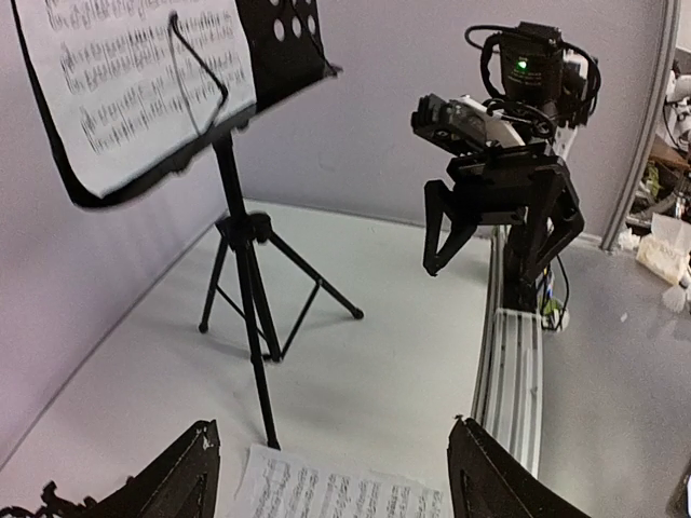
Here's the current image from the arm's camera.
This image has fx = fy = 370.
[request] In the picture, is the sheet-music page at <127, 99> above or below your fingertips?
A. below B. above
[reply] B
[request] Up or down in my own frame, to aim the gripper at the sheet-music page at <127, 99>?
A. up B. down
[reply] A
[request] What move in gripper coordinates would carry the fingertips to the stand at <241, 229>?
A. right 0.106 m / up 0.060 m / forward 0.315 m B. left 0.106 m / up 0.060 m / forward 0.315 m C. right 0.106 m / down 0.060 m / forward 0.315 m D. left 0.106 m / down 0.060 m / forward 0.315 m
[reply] D
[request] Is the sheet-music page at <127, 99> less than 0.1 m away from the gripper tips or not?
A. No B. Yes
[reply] A
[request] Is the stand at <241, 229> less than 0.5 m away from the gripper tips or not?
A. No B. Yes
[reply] B
